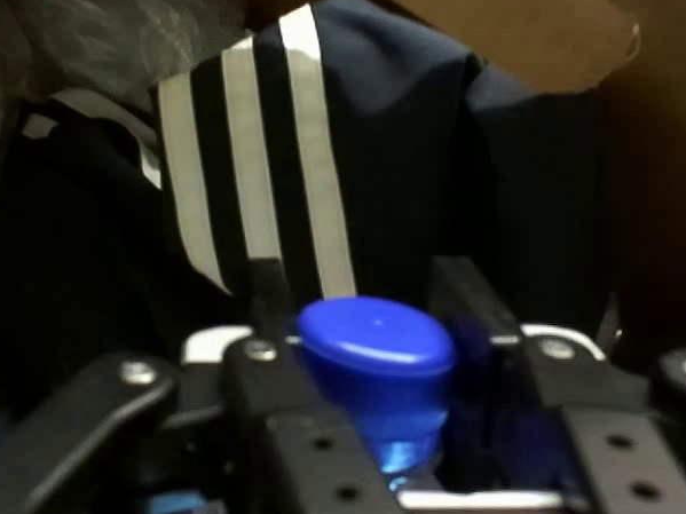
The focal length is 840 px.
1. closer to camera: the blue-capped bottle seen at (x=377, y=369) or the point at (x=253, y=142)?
The blue-capped bottle seen at (x=377, y=369).
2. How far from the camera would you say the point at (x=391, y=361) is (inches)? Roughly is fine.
6 in.
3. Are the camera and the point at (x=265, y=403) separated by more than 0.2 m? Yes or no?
No.
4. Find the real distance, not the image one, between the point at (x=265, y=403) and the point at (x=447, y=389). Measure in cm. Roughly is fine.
5 cm.
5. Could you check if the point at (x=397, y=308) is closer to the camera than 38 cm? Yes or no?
Yes.
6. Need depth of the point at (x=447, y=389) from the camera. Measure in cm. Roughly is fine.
15 cm.
